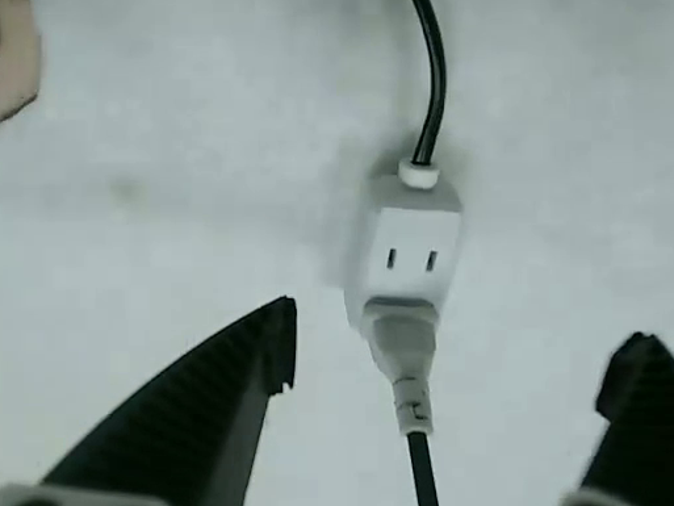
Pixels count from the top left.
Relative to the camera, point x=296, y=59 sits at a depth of 17.0 cm.
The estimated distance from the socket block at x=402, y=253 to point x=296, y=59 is 6.8 cm.
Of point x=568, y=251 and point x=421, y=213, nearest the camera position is point x=421, y=213.
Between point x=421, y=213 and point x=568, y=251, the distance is 7.9 cm.
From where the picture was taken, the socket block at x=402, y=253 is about 19.1 cm away.
